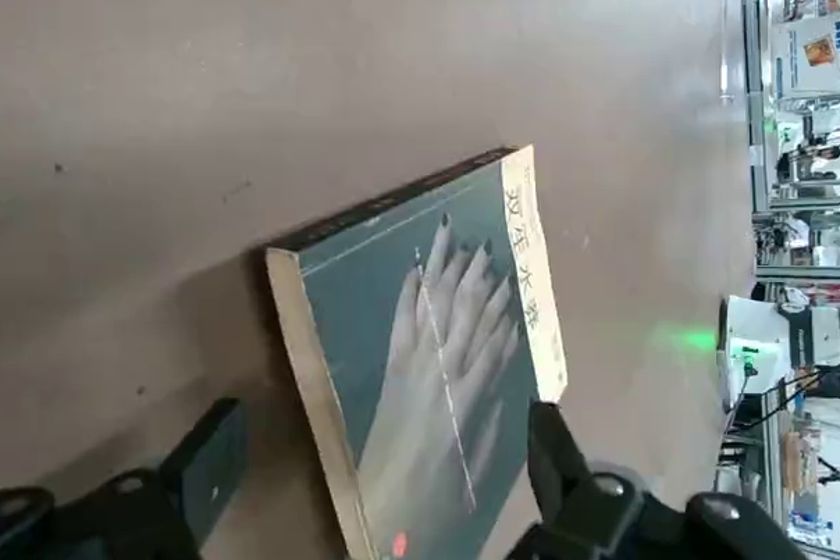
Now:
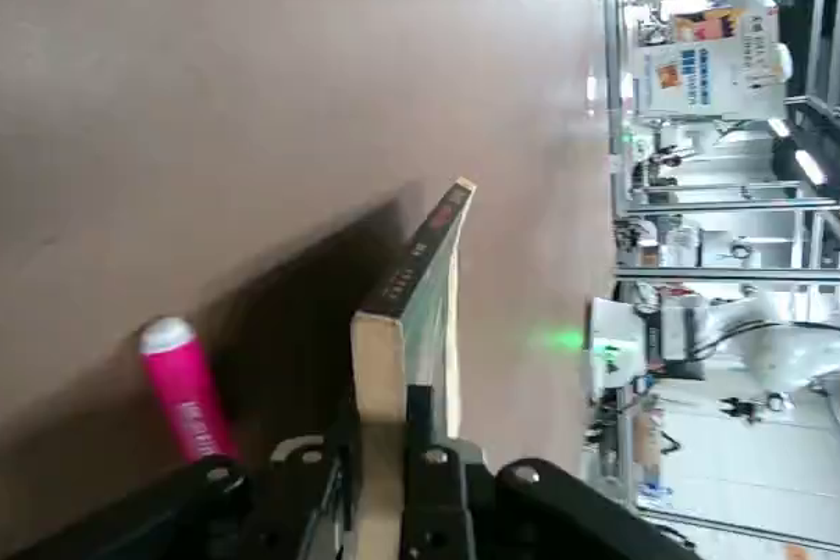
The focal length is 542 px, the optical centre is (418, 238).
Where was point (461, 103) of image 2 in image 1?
[579, 89]
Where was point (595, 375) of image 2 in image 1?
[731, 379]
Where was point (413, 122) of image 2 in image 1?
[532, 108]
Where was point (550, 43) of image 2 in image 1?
[675, 26]
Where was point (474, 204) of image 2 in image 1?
[594, 190]
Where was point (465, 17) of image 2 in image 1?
[583, 4]
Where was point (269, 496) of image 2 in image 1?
on the gripper
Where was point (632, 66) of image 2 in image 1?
[773, 44]
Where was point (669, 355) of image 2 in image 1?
[822, 360]
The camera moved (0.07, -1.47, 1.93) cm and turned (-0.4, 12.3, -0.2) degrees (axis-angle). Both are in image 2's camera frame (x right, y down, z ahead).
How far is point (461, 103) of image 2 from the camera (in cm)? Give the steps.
Same point in image 1: (579, 89)
Lens distortion: small
With the camera's turn undone = (579, 89) rotated by (0.4, -12.3, 0.2) degrees = (459, 91)
Shift in y = 91 − 103 = -12 px
Pixels from centre = 91 − 238 = -147 px
Depth = (focal length × move down − pixels from centre × move ahead) ÷ shift = (542 × (-1.47) − (-147) × 1.93) ÷ (-12) = (-796.74 − (-283.71)) ÷ (-12) = -513.03 ÷ (-12) = 42.8 cm
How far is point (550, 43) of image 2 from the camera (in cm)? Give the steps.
Same point in image 1: (675, 26)
Lens distortion: small
With the camera's turn undone = (675, 26) rotated by (0.4, -12.3, 0.2) degrees = (545, 38)
Shift in x = 545 − 550 = -5 px, too small to triangulate
Depth ≈ 79.7 cm
